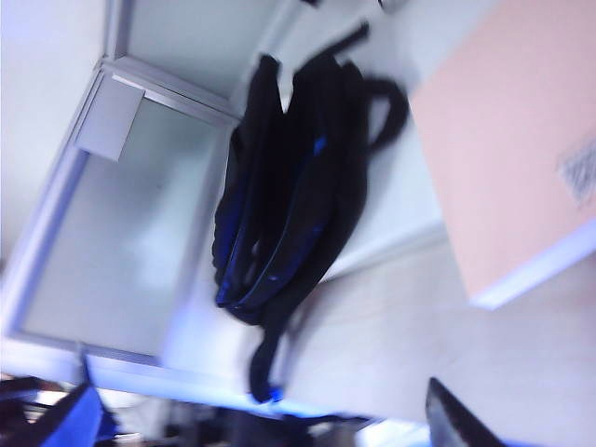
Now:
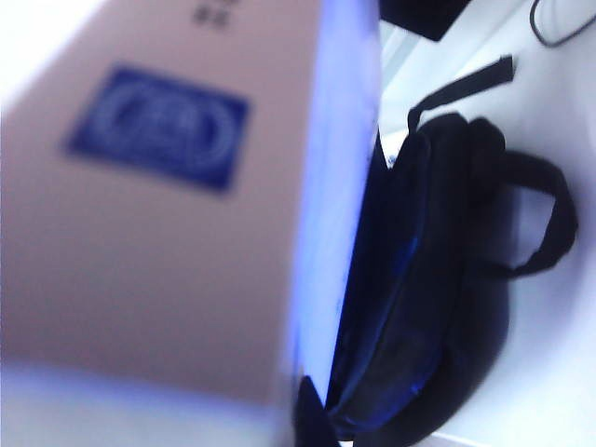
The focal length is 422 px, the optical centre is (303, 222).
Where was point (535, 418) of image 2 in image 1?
[387, 223]
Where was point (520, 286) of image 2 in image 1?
[375, 158]
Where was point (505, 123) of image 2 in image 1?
[363, 63]
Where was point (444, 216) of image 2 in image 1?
[325, 115]
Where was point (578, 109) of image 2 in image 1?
[404, 43]
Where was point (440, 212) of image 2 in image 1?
[323, 113]
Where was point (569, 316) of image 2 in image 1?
[402, 158]
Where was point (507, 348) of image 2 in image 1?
[369, 197]
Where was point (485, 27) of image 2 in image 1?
[346, 4]
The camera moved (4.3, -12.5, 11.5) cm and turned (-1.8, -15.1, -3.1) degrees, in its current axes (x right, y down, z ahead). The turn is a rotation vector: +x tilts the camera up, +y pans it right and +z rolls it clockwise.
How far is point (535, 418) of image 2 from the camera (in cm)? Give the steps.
In image 1: (387, 223)
Lens distortion: small
With the camera's turn undone = (387, 223) rotated by (1.8, 15.1, 3.1) degrees = (512, 217)
Parallax in y = 217 - 418 = -201 px
Pixels from centre = 217 - 222 = -5 px
Depth = (focal length · move down - pixels from centre · move ahead) / parallax = (422 · (-12.5) - (-5) · 11.5) / (-201) = (-5275 - (-57.5)) / (-201) = -5217.5 / (-201) = 26.0 cm
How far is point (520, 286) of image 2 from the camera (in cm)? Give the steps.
In image 1: (375, 158)
Lens distortion: small
With the camera's turn undone = (375, 158) rotated by (1.8, 15.1, 3.1) degrees = (503, 146)
Parallax in y = 146 - 286 = -140 px
Pixels from centre = 146 - 222 = -76 px
Depth = (focal length · move down - pixels from centre · move ahead) / parallax = (422 · (-12.5) - (-76) · 11.5) / (-140) = (-5275 - (-874)) / (-140) = -4401 / (-140) = 31.4 cm
